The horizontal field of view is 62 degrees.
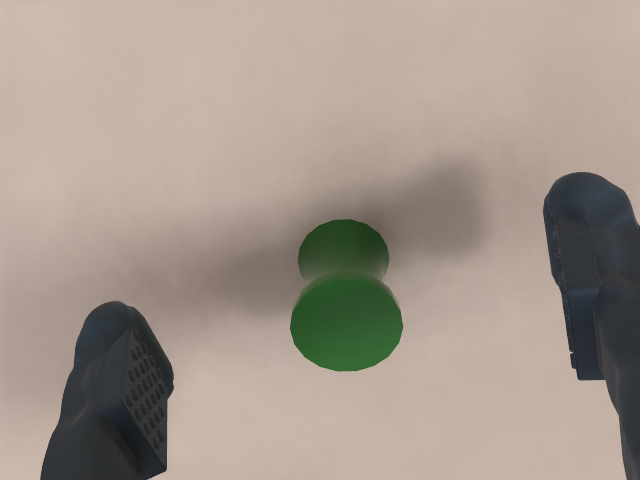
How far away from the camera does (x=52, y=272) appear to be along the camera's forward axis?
0.164 meters

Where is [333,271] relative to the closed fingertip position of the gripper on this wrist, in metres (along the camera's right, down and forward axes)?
(-0.002, -0.004, -0.003)

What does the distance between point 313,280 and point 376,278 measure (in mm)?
15

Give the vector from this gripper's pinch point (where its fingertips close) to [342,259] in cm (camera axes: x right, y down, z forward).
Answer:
(0.1, -0.7, 0.4)

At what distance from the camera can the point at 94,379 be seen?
0.370ft

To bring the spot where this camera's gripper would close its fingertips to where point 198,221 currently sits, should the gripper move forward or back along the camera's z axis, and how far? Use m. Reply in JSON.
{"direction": "forward", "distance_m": 0.020}

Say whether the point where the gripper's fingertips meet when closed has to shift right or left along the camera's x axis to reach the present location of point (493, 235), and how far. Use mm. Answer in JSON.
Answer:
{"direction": "right", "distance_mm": 46}

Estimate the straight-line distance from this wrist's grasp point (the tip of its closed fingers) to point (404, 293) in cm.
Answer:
3.7

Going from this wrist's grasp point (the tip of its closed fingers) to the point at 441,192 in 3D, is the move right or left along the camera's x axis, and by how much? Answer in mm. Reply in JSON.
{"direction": "right", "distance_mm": 29}

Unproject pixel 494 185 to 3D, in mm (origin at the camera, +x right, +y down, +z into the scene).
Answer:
(49, -15, 149)

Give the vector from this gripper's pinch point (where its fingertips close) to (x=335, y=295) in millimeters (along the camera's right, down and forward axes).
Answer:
(-2, 1, -9)

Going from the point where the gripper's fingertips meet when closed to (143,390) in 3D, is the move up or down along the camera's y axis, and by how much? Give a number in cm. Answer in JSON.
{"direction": "down", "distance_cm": 2.1}

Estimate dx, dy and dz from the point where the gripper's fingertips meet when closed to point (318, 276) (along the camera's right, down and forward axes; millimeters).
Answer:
(-6, -3, 1)

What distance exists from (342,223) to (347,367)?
1.64 inches

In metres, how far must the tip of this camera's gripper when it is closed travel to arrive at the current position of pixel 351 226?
0.024

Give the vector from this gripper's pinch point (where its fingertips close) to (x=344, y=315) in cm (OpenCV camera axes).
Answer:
(0.1, 0.6, -0.7)

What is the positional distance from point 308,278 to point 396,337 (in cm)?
2.9

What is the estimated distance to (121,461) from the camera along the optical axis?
103 millimetres

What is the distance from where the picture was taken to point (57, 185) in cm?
15.1

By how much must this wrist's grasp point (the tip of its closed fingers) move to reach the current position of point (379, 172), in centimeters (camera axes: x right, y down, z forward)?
(1.1, -3.1, 1.2)
